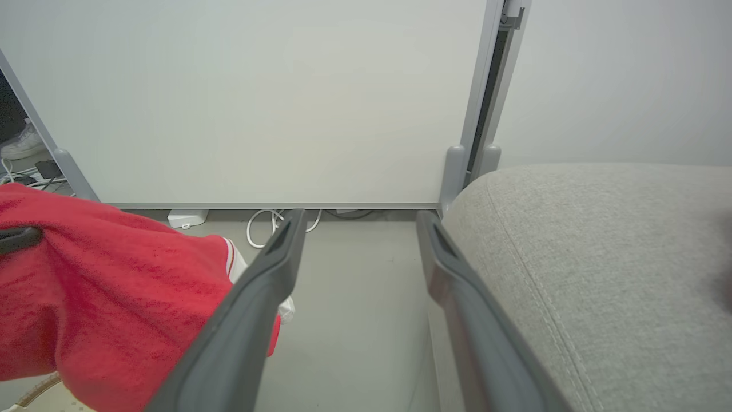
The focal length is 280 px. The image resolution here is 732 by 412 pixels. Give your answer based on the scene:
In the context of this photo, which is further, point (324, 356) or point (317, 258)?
point (317, 258)

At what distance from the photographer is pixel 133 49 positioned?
0.52m

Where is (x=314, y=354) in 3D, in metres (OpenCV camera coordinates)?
(-0.085, 0.269, 0.500)

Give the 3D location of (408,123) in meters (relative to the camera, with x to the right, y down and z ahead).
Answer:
(0.098, -0.175, 0.599)

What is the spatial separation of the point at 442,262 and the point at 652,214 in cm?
27.0

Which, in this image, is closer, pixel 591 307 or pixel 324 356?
pixel 591 307

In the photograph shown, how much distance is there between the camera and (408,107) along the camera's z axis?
578mm

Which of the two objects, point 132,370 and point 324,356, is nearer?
point 132,370

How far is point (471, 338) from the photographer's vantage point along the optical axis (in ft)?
0.20

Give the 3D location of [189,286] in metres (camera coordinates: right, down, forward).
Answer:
(-0.126, 0.060, 0.201)

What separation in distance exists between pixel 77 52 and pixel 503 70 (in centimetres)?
84.5

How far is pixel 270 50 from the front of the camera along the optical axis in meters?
0.52

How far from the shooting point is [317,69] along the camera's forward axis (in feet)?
1.77

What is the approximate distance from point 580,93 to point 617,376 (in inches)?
23.57

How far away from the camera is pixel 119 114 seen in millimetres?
602

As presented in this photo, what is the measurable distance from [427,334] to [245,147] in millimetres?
558

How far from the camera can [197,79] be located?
0.56 metres

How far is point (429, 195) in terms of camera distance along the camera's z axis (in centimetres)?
71.0

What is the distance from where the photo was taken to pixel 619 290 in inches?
7.01

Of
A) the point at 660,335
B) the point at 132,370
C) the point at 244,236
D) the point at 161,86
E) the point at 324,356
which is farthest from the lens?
the point at 244,236

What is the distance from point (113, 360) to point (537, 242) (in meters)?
0.33

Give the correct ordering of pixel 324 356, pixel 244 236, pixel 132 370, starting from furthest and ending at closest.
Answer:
pixel 244 236
pixel 324 356
pixel 132 370

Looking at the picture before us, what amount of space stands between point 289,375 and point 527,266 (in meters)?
0.43
